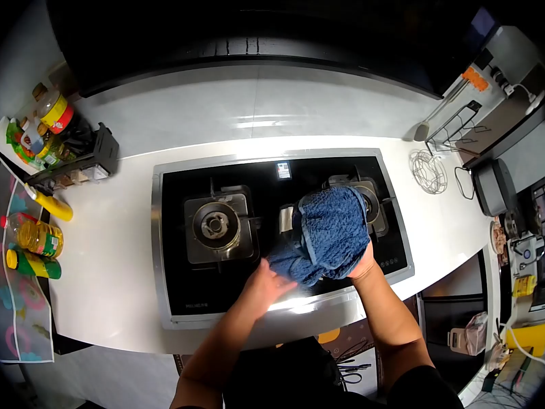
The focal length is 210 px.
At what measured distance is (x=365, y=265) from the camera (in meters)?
0.346

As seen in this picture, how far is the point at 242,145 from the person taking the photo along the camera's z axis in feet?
2.106

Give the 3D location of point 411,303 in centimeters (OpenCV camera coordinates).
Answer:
(105.4, 75.6, 121.7)

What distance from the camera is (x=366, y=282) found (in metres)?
0.339

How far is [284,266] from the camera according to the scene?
35.3cm

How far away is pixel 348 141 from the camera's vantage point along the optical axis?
2.407 feet

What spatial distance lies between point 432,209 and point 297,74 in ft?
2.291

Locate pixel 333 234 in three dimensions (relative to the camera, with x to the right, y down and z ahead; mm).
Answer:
(84, 42, 282)

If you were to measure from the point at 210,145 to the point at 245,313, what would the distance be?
50.0 cm

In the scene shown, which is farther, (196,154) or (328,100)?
(196,154)

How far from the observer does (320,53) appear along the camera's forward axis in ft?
1.426

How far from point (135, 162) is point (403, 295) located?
98.9cm

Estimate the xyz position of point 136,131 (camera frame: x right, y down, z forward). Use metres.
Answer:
(-0.409, -0.217, 0.504)

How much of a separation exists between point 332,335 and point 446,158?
1205mm

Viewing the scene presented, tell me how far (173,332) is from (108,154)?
20.19 inches

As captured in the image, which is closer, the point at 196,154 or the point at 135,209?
the point at 135,209

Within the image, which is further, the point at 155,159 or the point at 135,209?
the point at 155,159

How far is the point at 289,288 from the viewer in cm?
40.5

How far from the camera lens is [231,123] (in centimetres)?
56.7

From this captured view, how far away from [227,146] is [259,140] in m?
0.106

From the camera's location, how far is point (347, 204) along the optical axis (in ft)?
0.975
